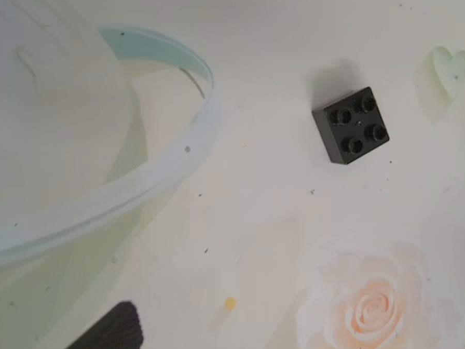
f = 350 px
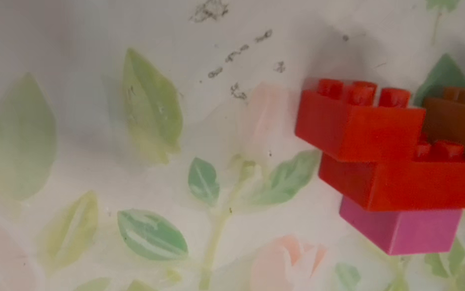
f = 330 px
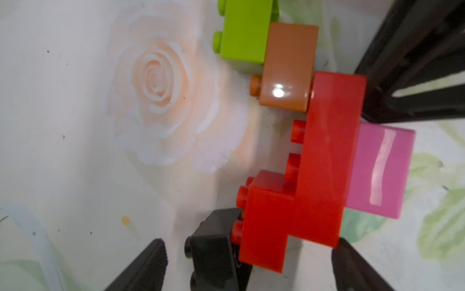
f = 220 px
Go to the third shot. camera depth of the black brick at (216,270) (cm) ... 10.8
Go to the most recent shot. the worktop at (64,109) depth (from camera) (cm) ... 16.1
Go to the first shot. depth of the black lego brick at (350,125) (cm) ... 18.4
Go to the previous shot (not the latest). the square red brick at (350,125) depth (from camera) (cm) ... 12.9
